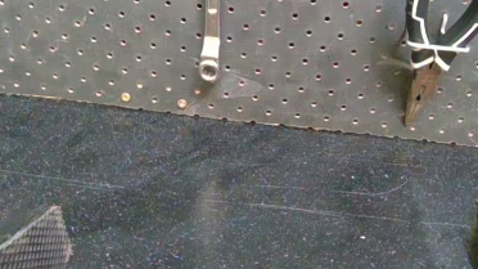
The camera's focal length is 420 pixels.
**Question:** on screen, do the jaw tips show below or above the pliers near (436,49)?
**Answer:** Below

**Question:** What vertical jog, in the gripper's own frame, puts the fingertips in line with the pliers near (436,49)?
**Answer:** 4.5 cm down

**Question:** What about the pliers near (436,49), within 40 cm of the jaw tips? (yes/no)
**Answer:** Yes

